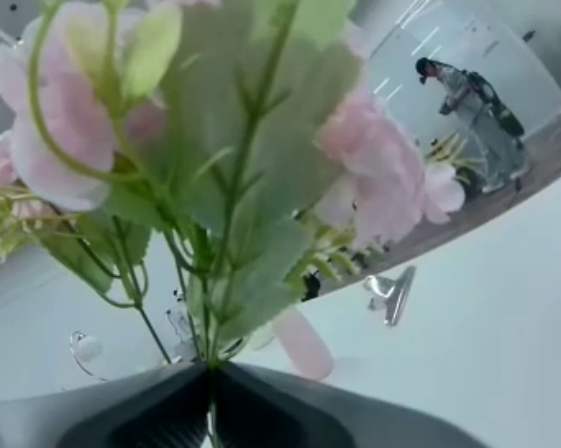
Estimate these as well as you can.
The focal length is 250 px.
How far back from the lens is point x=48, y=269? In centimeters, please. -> Approximately 208.9 cm.
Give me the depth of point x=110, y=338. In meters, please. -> About 2.199 m.
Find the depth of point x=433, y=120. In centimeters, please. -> 343.6 cm from the camera.
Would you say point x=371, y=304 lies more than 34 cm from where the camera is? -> Yes
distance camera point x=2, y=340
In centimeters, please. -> I'd estimate 142.3 cm.
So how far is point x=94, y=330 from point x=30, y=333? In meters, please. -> ~0.760 m
